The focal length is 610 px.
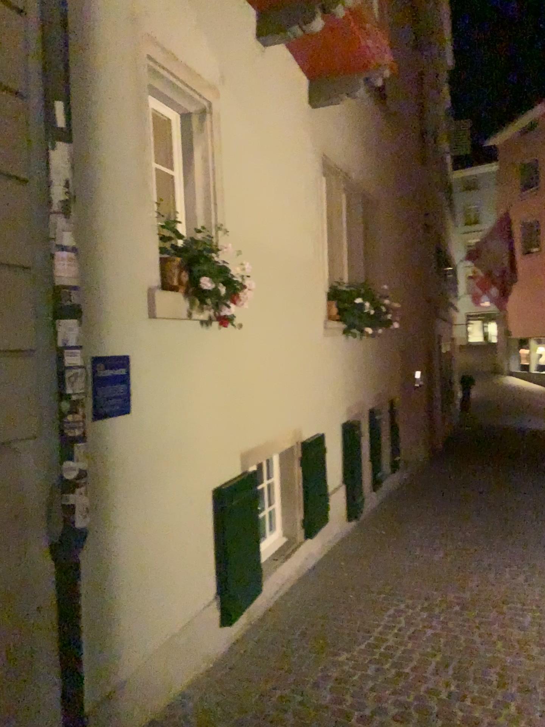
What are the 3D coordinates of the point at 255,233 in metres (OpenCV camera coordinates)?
(-0.11, -0.87, 4.33)

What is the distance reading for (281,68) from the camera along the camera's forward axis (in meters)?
4.82

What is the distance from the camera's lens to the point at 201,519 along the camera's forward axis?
3.44 m

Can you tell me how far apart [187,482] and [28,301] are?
1.46 m

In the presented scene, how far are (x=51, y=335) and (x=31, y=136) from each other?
2.39ft

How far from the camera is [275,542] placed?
189 inches

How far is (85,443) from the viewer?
2445 millimetres

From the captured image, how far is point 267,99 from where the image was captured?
4.53 meters

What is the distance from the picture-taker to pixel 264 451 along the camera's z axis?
4.46 meters

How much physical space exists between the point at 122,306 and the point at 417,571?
3436 millimetres

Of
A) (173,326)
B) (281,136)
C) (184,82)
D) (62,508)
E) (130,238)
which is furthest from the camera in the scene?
(281,136)

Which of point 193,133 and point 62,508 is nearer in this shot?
point 62,508

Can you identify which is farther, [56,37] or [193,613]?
[193,613]

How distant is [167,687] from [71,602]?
0.95 m

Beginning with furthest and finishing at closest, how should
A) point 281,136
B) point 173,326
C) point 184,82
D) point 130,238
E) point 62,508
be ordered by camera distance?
1. point 281,136
2. point 184,82
3. point 173,326
4. point 130,238
5. point 62,508

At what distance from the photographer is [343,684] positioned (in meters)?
3.22

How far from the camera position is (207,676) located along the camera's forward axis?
130 inches

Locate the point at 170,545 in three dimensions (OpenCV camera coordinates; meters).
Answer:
(-0.52, 0.97, 3.11)

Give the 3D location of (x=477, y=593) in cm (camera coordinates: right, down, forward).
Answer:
(151, 174, 445)

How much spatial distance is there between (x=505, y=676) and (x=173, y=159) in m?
3.34

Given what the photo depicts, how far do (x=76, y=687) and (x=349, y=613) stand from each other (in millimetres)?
2195

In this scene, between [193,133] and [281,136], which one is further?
[281,136]

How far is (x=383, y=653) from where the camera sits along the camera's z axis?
3566 mm
